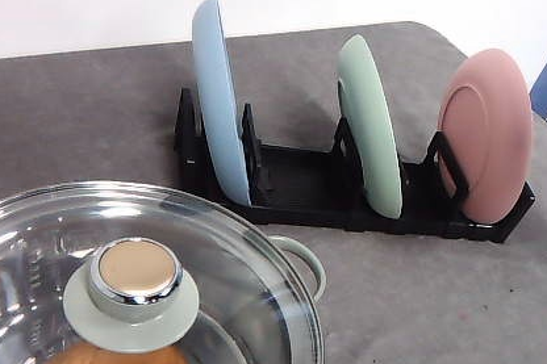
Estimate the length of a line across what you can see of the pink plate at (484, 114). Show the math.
True size ≈ 19.3 cm
Opposite edges: (485, 50), (485, 222)
Apparent size = 222 − 50 = 172 px
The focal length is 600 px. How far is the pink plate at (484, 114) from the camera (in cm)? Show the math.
Depth = focal length × true size / apparent size = 600 × 19.3 / 172 = 67.3 cm
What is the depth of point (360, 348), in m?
0.57
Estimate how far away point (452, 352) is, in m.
0.61
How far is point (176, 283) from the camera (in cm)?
32.0
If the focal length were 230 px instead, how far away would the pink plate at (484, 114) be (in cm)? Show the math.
Depth = focal length × true size / apparent size = 230 × 19.3 / 172 = 25.8 cm
